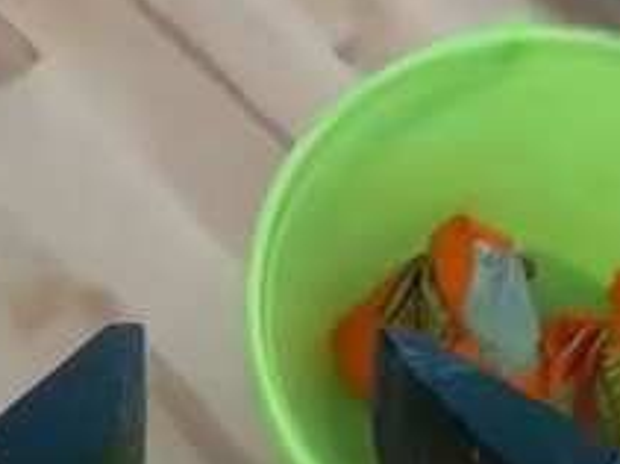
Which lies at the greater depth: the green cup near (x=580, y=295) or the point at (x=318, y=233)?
The green cup near (x=580, y=295) is further.
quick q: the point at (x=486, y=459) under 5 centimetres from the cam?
No
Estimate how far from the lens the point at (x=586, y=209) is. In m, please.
The depth is 0.315 metres.
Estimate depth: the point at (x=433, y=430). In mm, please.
Close to 87 millimetres.
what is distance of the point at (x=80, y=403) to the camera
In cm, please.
Depth: 8.3 centimetres.
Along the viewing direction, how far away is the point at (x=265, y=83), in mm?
About 388 millimetres.
